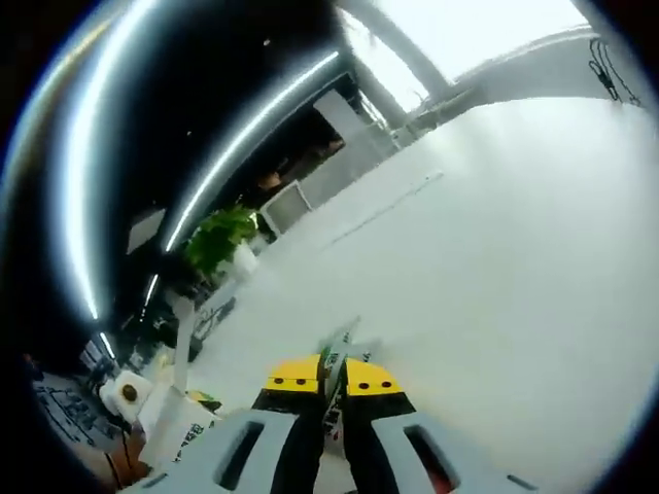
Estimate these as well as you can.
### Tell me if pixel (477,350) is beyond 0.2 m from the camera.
no

